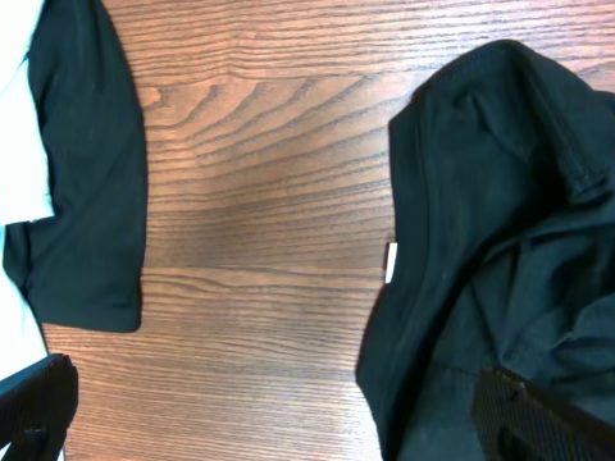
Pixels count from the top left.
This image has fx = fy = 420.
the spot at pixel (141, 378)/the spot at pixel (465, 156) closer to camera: the spot at pixel (465, 156)
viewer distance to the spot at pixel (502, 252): 247 millimeters
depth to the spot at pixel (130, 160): 272 millimeters
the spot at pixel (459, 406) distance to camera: 240 millimeters
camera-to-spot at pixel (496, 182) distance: 251 millimeters
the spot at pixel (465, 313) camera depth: 248 millimeters
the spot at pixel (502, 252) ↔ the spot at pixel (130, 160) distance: 240 millimeters
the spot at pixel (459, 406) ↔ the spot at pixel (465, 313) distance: 52 millimeters
